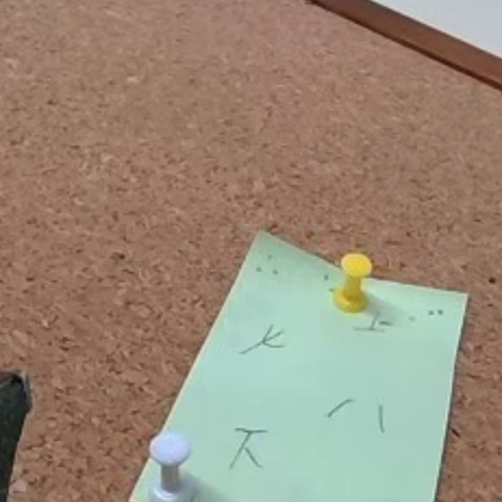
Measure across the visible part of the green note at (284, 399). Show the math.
Real size ~ 5.0 cm
Edges: (190, 371), (441, 447)
Size in pixels = sqrt((441 - 190)**2 + (447 - 371)**2) = 262 px
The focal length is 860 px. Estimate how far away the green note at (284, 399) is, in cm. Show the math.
Distance = focal length * real size / size in pixels = 860 * 5.0 / 262 = 16.4 cm
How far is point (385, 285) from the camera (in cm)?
19.6
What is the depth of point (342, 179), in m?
0.23
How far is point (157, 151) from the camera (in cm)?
22.8
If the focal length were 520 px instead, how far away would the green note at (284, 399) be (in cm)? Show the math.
Distance = focal length * real size / size in pixels = 520 * 5.0 / 262 = 9.9 cm
